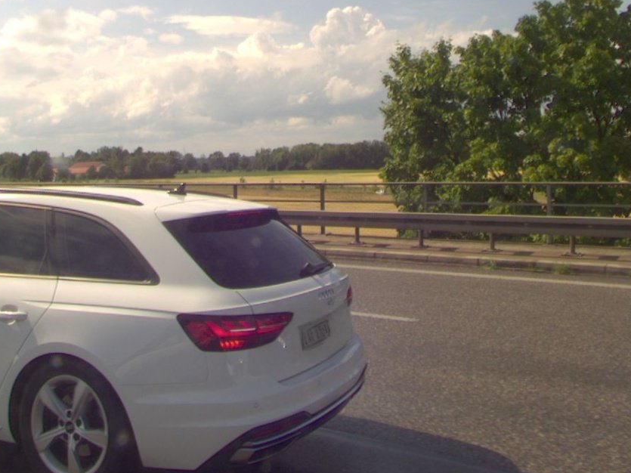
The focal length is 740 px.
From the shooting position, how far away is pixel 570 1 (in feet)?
64.6

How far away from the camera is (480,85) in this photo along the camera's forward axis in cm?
1975

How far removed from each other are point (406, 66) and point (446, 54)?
1.17 metres

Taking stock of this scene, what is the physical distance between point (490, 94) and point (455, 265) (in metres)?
7.66

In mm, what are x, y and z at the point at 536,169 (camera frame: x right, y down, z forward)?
(5376, -1623, 18876)

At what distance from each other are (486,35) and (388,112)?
11.3 feet

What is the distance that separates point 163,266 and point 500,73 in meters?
17.2

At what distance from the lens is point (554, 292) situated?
9.91 m

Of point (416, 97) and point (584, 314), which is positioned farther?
point (416, 97)

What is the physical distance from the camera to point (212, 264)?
10.9 feet

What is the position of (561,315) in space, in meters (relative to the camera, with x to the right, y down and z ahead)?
(2.57, 0.78, 8.29)

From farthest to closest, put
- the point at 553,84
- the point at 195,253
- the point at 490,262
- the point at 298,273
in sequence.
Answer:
the point at 553,84 > the point at 490,262 > the point at 298,273 > the point at 195,253

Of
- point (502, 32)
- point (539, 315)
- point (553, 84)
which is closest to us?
point (539, 315)

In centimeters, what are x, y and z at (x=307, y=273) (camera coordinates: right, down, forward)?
(-5, 18, 383)

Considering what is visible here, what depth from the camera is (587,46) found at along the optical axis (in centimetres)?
1990

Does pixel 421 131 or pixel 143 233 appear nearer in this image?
pixel 143 233

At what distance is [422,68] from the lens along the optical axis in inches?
856

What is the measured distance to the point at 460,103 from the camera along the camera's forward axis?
19773 mm

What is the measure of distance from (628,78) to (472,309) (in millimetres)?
13406

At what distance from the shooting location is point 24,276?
3635 millimetres

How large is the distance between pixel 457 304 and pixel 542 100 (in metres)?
12.1

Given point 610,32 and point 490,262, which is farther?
point 610,32

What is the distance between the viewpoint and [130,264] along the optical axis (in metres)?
3.56
